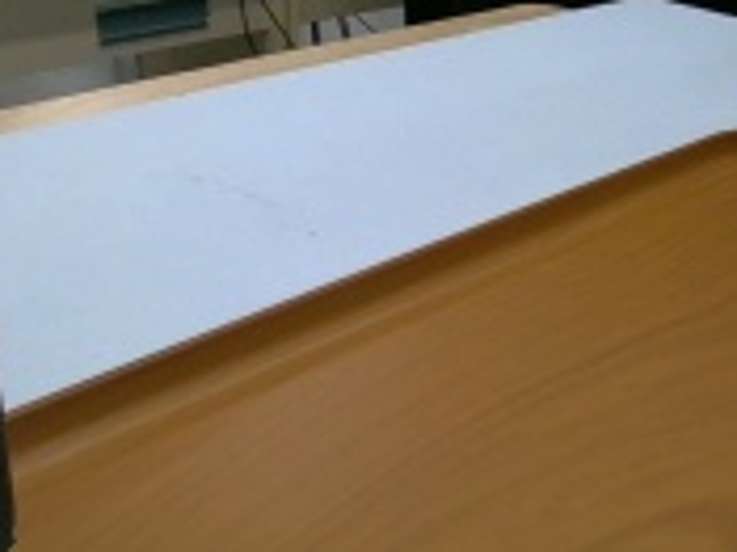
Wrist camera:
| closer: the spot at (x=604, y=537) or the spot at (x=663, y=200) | spot at (x=604, y=537) |
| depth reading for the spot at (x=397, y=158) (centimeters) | 39.9 |
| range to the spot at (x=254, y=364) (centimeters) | 25.2 |
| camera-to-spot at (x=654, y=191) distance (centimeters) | 36.5 |
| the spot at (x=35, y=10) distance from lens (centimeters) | 139.5 |
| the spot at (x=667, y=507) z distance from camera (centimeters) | 20.8 |
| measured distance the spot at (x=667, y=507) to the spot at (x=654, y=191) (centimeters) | 18.5 |
